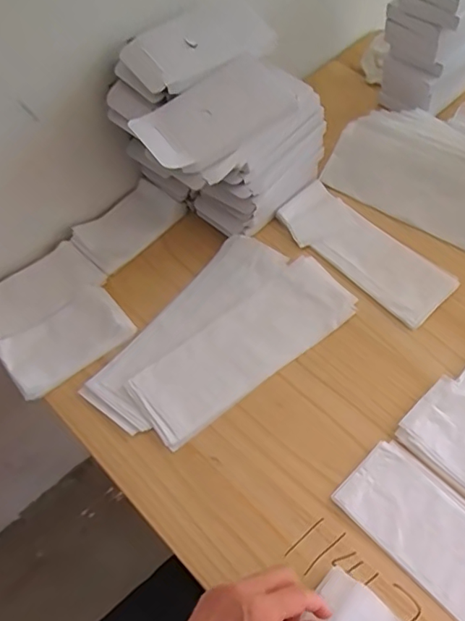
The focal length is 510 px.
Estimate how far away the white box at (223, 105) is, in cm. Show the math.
Endpoints: (152, 154), (277, 77)
Physical size ≈ 14.9 cm
Apparent size = √((277 - 152)² + (154 - 77)²) = 147 px
Distance = focal length × physical size / apparent size = 510 × 14.9 / 147 = 51.7 cm
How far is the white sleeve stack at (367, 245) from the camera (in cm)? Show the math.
Endpoints: (292, 198), (438, 306)
Physical size ≈ 22.5 cm
Apparent size = √((438 - 292)² + (306 - 198)²) = 182 px
Distance = focal length × physical size / apparent size = 510 × 22.5 / 182 = 63.0 cm
